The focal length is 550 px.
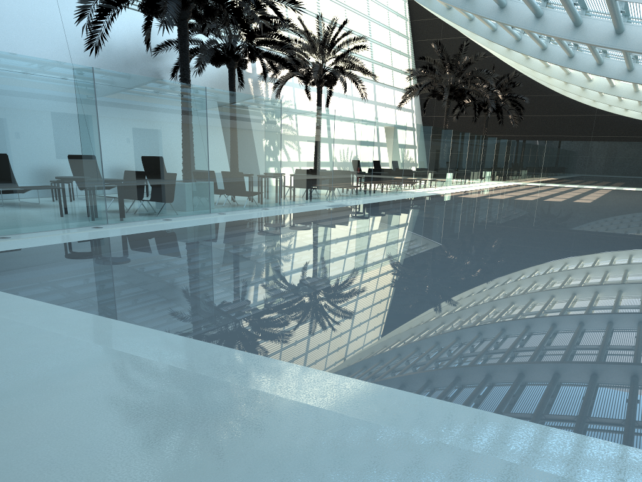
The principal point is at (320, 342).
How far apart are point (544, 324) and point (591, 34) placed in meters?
11.6

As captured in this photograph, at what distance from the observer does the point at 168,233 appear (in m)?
9.63

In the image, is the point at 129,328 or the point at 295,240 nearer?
the point at 129,328

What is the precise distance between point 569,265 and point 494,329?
379 cm

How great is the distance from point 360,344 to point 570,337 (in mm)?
1813

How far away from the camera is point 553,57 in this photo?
1865 cm

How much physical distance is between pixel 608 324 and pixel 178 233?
7225mm

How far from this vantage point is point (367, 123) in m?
18.2

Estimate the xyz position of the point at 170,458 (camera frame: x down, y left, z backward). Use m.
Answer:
(0.53, 0.70, -2.52)

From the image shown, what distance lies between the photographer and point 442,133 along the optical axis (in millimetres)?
24609

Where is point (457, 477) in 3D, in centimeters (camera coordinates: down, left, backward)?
(60, -61, -244)

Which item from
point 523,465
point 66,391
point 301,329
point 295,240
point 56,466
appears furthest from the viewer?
point 295,240

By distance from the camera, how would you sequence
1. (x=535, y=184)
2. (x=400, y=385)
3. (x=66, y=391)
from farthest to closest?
(x=535, y=184) → (x=400, y=385) → (x=66, y=391)

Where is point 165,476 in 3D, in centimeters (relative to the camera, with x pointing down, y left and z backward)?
(58, 68, -238)

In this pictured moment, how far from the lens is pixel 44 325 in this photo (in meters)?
4.41

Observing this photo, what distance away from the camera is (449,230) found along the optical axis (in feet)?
36.9

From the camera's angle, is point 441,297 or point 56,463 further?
point 441,297

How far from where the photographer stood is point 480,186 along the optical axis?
30.1 metres

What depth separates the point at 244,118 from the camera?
42.3ft

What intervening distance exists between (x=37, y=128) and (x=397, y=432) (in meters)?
8.58

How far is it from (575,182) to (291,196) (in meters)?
26.6

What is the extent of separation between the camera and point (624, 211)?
17249mm

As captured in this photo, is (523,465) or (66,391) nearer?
(523,465)
